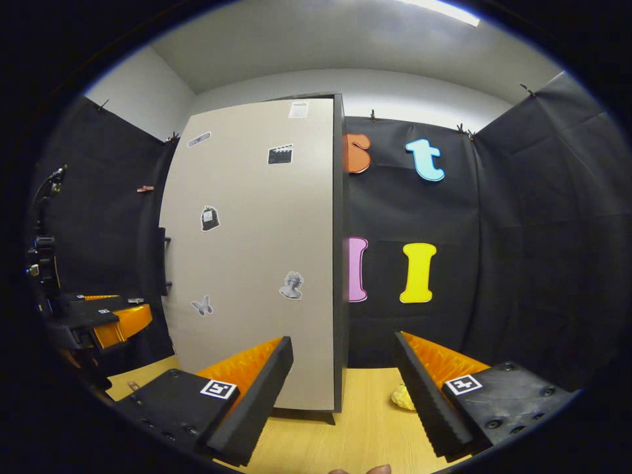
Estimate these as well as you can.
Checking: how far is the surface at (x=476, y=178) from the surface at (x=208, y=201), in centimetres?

84.4

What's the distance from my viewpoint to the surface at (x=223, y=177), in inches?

11.2

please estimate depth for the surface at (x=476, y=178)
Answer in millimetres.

604

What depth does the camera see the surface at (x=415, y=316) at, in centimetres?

60.1

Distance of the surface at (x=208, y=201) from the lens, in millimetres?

284

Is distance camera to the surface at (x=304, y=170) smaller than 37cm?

yes

